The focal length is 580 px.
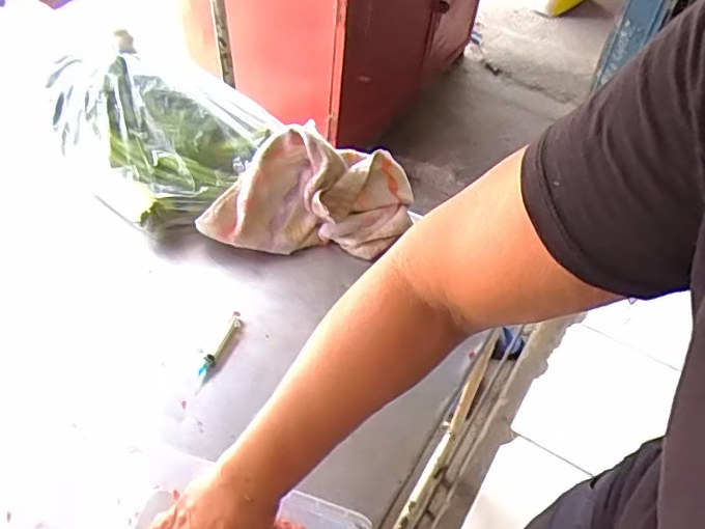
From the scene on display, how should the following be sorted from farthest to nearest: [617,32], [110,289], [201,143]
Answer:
1. [617,32]
2. [201,143]
3. [110,289]

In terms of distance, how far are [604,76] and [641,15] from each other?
149 millimetres

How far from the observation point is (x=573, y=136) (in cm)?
26.8

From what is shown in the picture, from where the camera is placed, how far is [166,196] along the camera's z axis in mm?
781

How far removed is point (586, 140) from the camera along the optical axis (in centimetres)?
25.9

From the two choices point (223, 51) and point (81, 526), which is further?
point (223, 51)

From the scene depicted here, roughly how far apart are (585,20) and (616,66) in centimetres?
139.8

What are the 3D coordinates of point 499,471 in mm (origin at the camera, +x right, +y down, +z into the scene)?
(325, 458, 1284)

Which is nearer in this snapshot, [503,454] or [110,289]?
[110,289]

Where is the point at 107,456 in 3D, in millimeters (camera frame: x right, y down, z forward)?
(-259, 203, 613)

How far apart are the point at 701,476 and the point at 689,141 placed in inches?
4.99

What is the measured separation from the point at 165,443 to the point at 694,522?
1.758 feet

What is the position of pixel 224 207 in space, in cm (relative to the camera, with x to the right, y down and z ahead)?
(-16.9, -7.4, 76.3)

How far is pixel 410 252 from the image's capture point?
0.377 meters

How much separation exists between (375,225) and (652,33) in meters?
0.807

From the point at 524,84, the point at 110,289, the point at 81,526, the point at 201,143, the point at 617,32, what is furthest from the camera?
the point at 524,84

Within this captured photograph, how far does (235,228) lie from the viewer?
2.529ft

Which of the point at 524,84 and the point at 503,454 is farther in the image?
the point at 524,84

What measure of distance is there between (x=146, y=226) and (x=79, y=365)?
0.197 meters

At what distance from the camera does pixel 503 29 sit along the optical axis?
7.688 ft

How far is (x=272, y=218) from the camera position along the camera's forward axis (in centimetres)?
78.8

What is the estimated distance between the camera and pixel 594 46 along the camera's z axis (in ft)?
8.048

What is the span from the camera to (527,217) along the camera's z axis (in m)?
0.290
